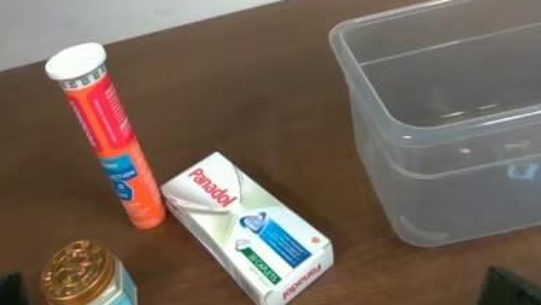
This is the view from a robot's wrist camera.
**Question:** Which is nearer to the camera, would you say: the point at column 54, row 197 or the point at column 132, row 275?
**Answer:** The point at column 132, row 275 is nearer the lens.

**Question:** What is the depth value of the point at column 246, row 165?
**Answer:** About 36.6 cm.

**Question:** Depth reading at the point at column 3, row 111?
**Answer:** 49.7 cm, roughly.

